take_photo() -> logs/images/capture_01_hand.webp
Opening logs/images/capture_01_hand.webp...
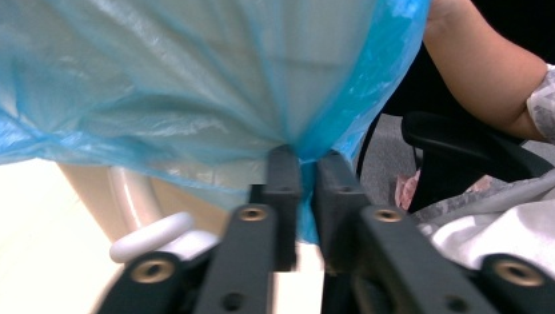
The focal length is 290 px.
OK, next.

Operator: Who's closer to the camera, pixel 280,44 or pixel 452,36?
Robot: pixel 280,44
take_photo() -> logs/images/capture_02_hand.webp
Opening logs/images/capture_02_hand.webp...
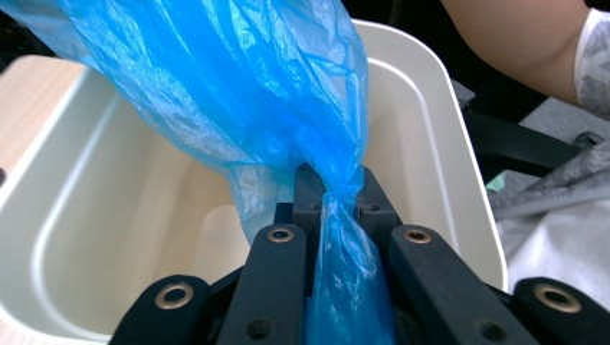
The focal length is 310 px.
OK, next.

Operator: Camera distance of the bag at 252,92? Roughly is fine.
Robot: 10 cm
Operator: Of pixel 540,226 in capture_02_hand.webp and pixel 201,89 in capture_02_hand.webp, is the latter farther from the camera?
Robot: nope
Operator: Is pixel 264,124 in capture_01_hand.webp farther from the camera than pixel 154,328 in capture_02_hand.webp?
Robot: yep
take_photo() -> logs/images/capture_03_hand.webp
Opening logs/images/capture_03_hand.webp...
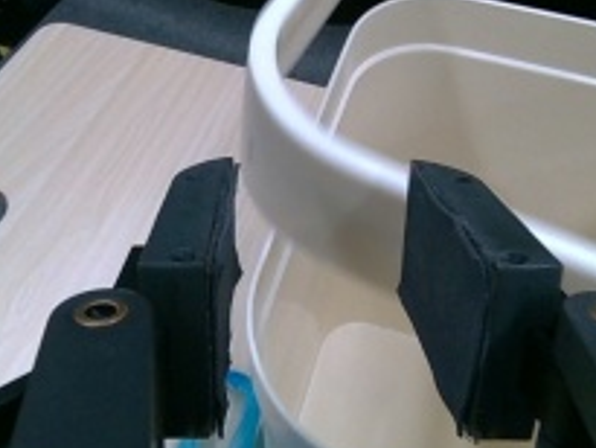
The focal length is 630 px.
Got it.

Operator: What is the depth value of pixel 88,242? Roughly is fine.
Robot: 51 cm
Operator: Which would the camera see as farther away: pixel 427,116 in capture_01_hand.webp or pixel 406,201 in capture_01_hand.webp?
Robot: pixel 406,201 in capture_01_hand.webp
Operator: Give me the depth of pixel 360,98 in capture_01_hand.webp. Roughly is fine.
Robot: 11 cm
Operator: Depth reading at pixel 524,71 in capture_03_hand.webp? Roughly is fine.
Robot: 24 cm
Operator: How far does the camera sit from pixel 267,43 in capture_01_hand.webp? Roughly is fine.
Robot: 10 cm
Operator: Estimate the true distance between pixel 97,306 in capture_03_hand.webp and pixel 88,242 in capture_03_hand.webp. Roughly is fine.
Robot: 46 cm
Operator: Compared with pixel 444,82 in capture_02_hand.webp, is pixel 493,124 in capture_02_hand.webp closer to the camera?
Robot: nope
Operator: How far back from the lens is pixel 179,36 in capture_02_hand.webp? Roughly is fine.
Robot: 10 cm
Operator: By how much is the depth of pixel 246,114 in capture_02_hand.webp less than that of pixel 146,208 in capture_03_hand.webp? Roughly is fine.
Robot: 42 cm
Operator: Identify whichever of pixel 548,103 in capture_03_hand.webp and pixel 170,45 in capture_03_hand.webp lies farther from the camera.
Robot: pixel 170,45 in capture_03_hand.webp
